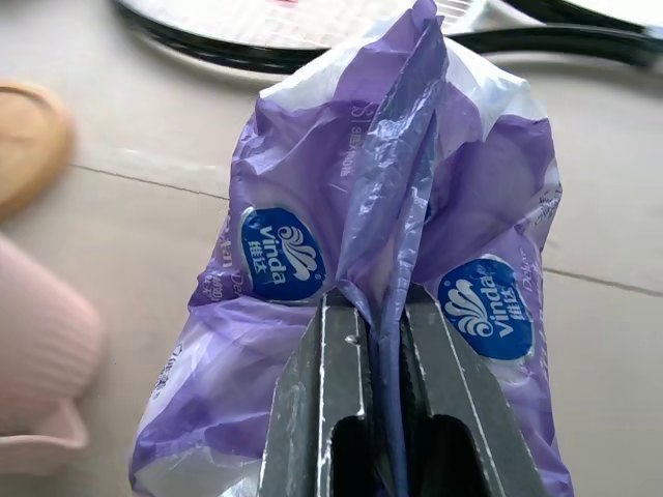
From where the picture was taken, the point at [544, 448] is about 92 mm away.
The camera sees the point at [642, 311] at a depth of 198 mm.
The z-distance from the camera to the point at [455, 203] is 108 mm.
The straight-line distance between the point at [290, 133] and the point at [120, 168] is 182 mm.
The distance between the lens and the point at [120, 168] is 257 mm.
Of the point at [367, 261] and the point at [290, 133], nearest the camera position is the point at [367, 261].
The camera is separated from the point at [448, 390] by 60 mm.
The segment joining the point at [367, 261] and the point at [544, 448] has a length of 61 mm.
